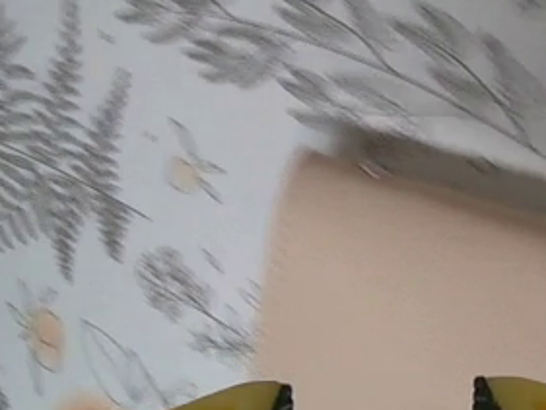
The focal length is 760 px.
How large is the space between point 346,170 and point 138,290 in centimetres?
7.2

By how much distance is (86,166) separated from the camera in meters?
0.207

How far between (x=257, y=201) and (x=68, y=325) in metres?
0.074

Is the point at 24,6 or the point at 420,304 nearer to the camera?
the point at 420,304

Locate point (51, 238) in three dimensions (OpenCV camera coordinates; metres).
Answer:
(-0.060, 0.008, 0.219)

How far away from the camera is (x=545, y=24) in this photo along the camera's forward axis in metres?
0.137

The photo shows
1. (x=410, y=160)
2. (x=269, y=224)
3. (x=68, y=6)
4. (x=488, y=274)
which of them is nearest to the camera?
(x=488, y=274)

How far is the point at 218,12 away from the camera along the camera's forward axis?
0.579 feet

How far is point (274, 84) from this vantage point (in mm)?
172

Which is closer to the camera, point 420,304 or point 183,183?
point 420,304

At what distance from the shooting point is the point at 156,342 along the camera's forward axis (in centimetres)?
20.4

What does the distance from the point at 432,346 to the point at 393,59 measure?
58mm

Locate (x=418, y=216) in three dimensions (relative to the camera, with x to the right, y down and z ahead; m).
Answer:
(0.027, 0.002, 0.140)

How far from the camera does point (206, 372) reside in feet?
0.647

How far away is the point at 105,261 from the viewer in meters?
0.209

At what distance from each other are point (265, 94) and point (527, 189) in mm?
63

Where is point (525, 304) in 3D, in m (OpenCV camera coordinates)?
(0.045, 0.018, 0.133)

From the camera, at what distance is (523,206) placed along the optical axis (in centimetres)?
14.6

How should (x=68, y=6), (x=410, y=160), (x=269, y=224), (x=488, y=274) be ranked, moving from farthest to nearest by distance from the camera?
(x=68, y=6), (x=269, y=224), (x=410, y=160), (x=488, y=274)

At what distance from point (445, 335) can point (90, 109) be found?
11.1cm

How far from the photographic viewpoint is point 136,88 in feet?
0.635

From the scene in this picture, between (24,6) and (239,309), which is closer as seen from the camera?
(239,309)

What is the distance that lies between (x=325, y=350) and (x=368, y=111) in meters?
0.051
